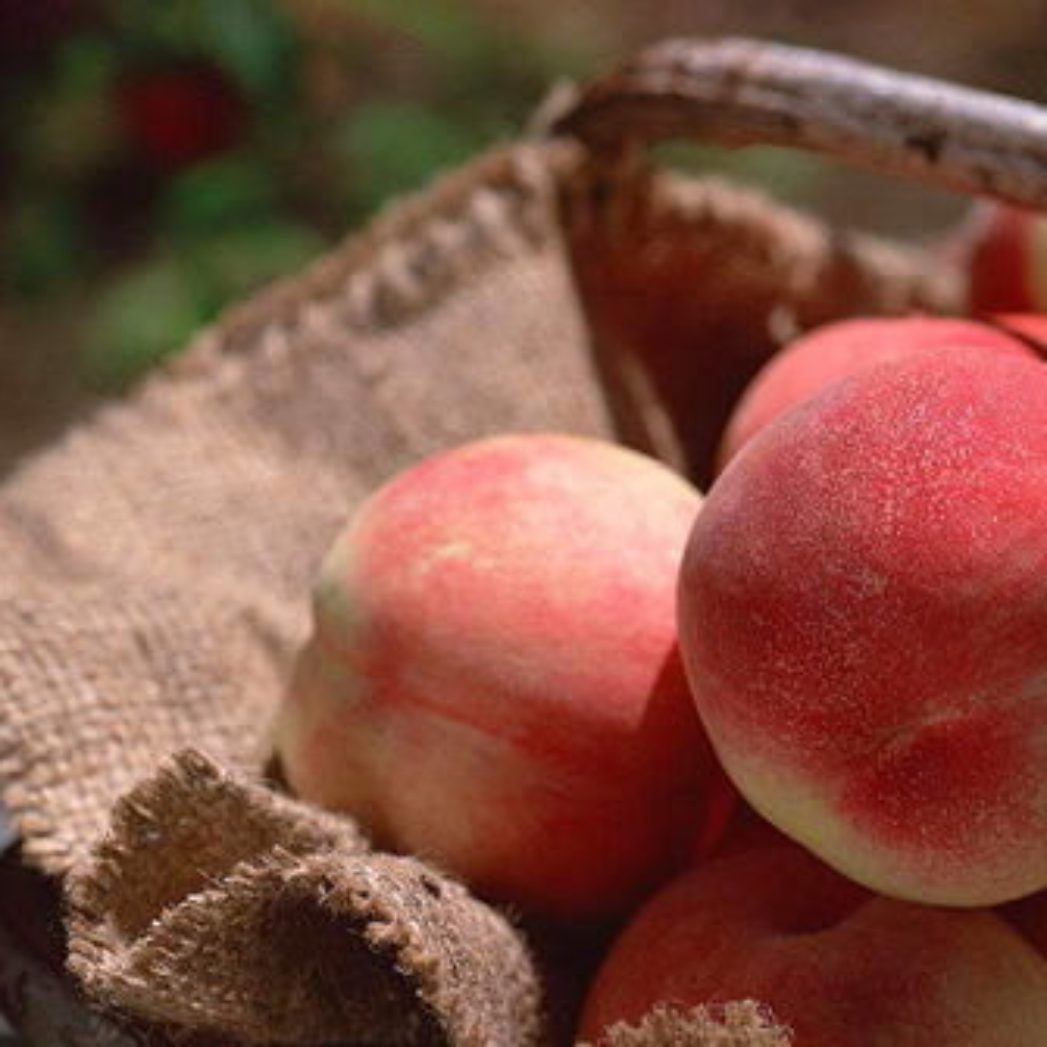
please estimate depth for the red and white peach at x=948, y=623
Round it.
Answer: Roughly 36 cm
